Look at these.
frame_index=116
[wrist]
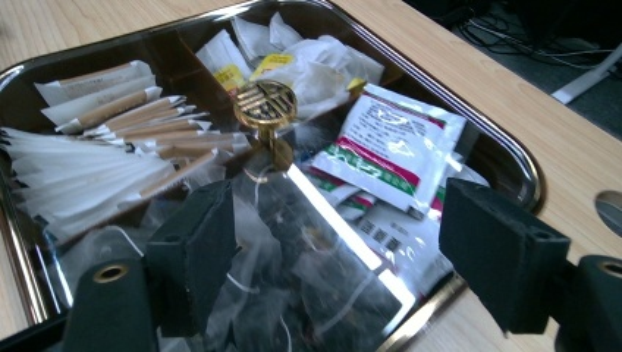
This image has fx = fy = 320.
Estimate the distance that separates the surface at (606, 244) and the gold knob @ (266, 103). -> 10.6 in
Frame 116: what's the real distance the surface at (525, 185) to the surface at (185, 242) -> 7.8 in
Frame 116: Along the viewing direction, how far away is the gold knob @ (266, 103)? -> 6.4 in
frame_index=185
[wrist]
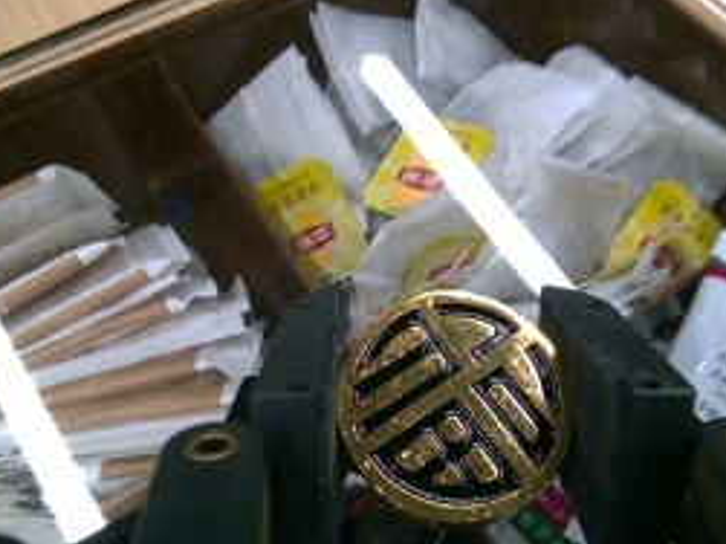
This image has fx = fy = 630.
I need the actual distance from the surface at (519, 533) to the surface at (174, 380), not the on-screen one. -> 3.2 in
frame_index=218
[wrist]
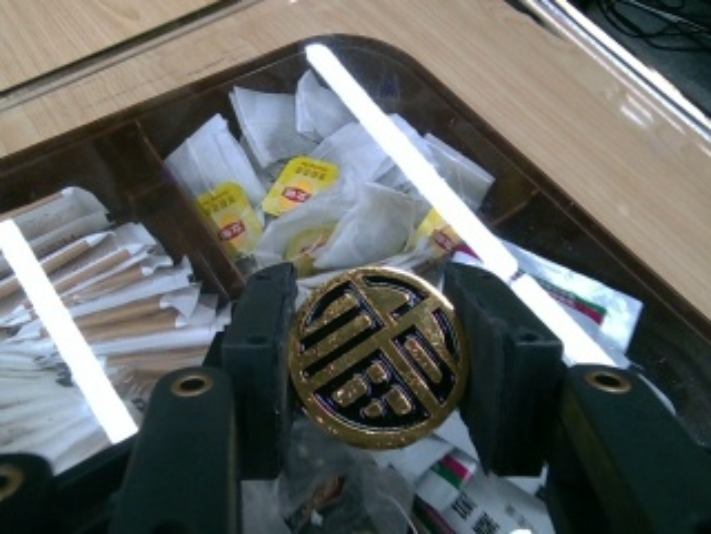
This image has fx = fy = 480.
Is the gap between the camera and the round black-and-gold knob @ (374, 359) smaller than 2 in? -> No
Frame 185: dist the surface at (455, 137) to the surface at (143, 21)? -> 3.5 in
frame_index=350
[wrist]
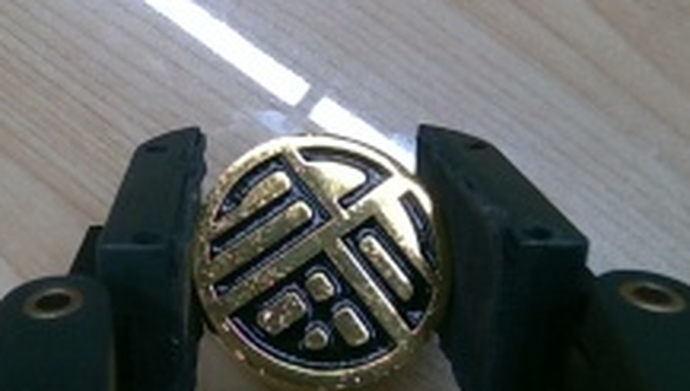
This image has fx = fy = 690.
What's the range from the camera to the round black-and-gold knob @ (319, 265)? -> 3.3 in
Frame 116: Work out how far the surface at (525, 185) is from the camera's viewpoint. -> 7.4 in
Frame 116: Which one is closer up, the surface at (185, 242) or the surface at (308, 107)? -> The surface at (185, 242)
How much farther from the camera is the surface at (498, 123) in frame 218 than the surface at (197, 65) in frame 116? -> 3.2 in
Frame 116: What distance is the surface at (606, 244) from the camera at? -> 9.3 in
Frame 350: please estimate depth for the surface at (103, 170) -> 4.6 in
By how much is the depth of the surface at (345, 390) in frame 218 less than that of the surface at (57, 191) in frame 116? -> 2.9 in
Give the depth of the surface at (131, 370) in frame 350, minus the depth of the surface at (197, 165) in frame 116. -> -4.1 in
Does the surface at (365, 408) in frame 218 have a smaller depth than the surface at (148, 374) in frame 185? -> Yes
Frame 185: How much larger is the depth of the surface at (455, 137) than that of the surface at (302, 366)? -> 3.5 in
